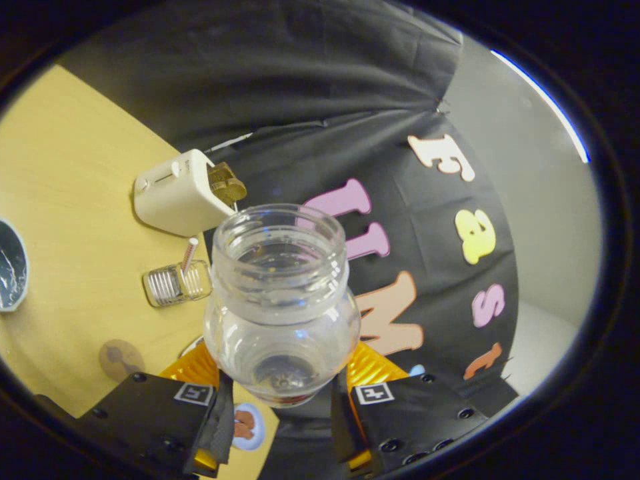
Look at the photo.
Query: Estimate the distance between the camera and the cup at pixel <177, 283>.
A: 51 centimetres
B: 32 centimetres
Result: B
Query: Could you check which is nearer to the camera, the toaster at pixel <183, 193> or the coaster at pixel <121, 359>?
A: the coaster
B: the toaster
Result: A
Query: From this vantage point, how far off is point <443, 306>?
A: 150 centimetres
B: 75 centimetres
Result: B
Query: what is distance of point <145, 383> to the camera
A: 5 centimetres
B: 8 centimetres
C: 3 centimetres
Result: A
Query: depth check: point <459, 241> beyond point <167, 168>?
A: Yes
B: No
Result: A
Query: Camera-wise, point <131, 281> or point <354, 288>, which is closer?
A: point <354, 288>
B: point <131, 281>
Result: B
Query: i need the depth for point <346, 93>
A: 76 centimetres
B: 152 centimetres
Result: A
